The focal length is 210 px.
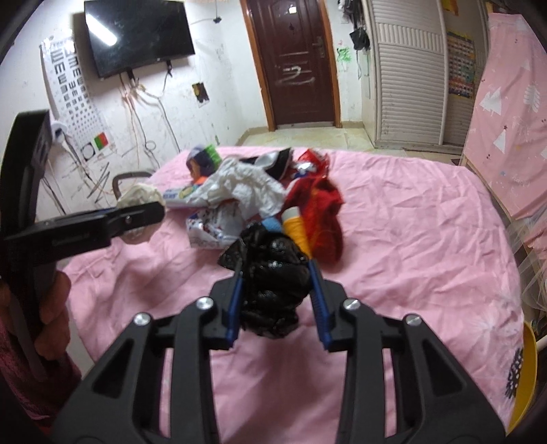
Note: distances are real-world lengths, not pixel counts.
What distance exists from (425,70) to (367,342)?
211.8cm

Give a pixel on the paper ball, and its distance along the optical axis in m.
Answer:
[140,196], 0.157 m

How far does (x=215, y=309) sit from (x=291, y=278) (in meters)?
0.041

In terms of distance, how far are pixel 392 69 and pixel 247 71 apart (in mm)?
1594

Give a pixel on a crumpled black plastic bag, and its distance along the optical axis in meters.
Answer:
(270,290), 0.103 meters

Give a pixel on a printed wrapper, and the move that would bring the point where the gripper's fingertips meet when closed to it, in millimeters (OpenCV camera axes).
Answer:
(212, 229), offset (-62, -23, 62)

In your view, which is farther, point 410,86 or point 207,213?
point 410,86

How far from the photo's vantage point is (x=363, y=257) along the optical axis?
0.166 m

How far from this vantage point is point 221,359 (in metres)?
0.118

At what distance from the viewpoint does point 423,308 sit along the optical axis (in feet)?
0.379

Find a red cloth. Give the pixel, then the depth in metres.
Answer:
[321,212], 0.163 metres

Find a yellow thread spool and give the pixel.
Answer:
(296, 229)

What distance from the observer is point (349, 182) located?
24.4 centimetres

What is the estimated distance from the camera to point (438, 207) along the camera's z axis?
18.1 cm

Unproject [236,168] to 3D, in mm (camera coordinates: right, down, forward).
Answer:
(-41, -47, 203)

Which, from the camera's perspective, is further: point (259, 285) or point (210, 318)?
point (259, 285)

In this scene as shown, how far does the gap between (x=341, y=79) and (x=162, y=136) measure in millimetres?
1936

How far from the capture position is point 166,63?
1.038m

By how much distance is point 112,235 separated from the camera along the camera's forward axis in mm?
110

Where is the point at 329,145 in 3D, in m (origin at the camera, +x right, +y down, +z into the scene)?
(0.519, -0.701, 1.988)

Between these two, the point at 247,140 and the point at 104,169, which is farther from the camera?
the point at 247,140

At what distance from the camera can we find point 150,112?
1.021 meters
